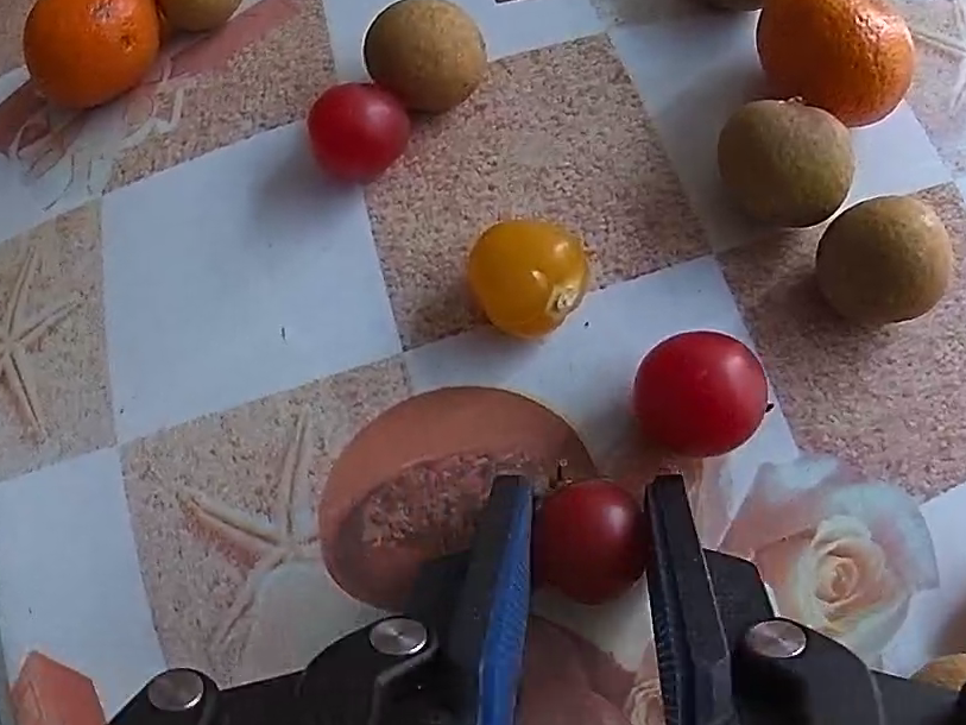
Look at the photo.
Q: Grasp planning: width of the yellow tomato at (526, 272), in millimetres? Format: JSON
A: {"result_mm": 22}
Q: Not the pixel distance, the real one: how far is the red cherry tomato at (355, 127) from the yellow tomato at (526, 272), in millimetres? Format: JSON
A: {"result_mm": 47}
Q: What is the distance between the camera and the red cherry tomato at (355, 127), in millimetres? Format: JSON
A: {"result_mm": 138}
Q: How far does the yellow tomato at (526, 272) lie from the point of view of this shot, in millimetres? Format: JSON
A: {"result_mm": 128}
